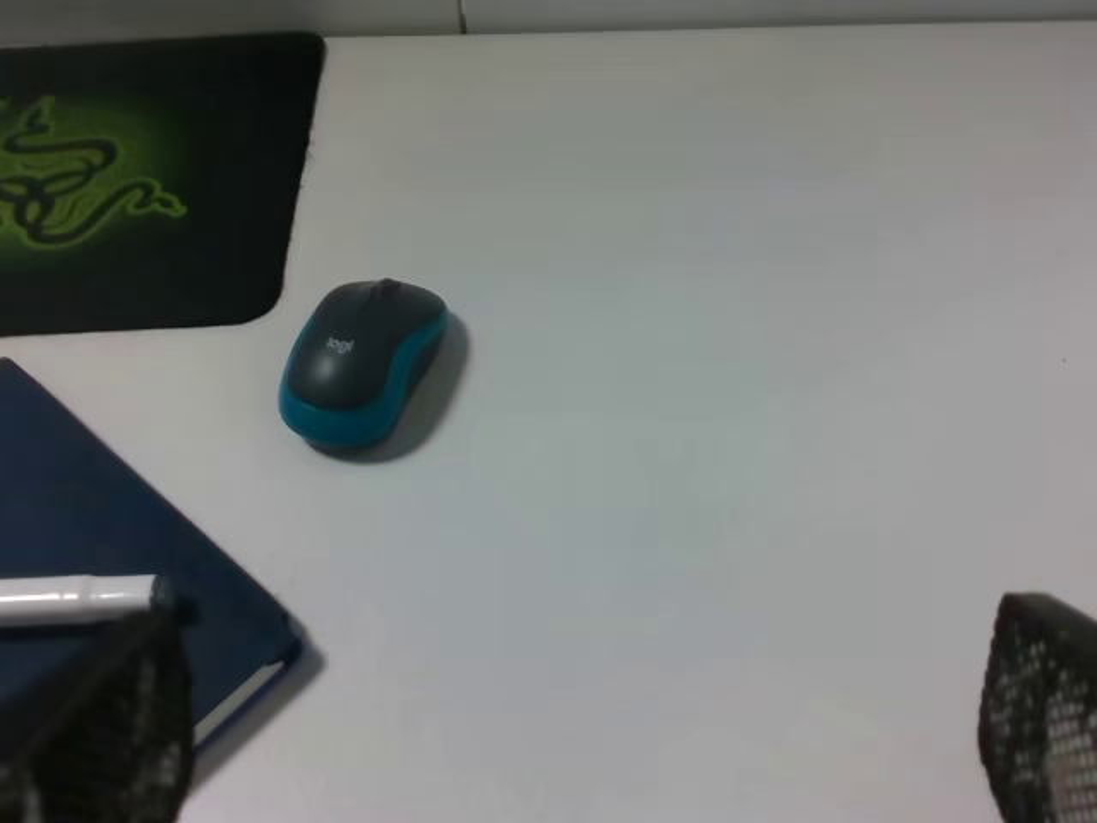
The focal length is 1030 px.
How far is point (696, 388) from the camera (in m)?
0.455
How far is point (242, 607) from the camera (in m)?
0.395
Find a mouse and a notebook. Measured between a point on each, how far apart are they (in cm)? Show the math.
Mouse: at (362, 362), depth ≈ 43.1 cm
Notebook: at (101, 551), depth ≈ 41.4 cm
Gap across the image ≈ 12.6 cm
Depth gap = 43.1 − 41.4 = 1.7 cm
Total distance = √(gap across the image² + depth gap²) = √(12.6² + 1.7²) = 12.7 cm
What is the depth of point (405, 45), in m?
0.610
